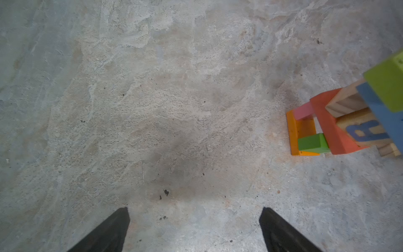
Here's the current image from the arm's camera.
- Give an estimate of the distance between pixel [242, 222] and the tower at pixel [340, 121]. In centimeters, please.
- 14.2 centimeters
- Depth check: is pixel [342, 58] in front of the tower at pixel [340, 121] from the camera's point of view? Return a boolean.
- False
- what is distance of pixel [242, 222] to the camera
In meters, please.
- 0.171 meters
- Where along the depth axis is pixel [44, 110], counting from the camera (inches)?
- 7.1 inches
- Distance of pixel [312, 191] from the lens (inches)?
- 7.3 inches
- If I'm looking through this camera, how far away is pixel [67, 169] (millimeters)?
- 169 millimeters
